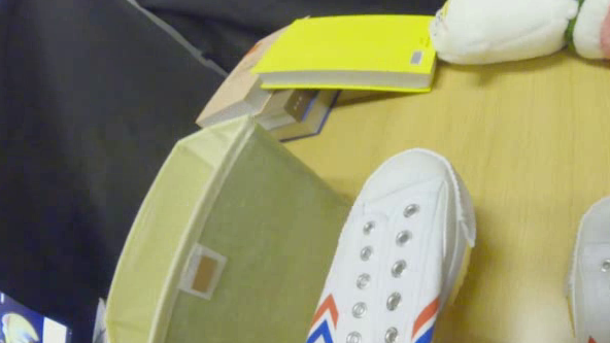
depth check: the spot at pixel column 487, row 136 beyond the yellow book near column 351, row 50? no
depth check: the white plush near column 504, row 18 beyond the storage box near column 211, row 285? yes
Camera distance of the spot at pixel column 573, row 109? 25.8 centimetres
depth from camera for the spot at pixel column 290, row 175 29.4 centimetres
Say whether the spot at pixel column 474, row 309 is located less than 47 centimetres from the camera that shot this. yes
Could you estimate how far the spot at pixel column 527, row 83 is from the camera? 32.1 centimetres
